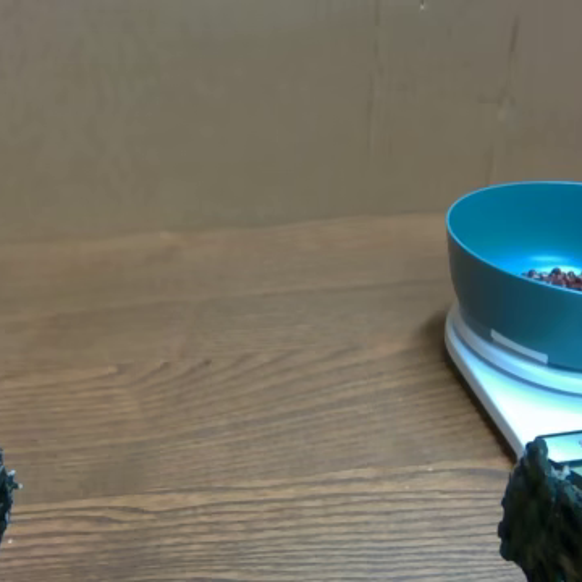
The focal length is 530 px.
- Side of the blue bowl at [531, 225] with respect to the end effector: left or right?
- Right!
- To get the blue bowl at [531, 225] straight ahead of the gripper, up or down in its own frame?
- Move the gripper down.
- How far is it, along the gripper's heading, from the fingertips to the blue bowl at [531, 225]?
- 31.2 cm in the pointing direction.
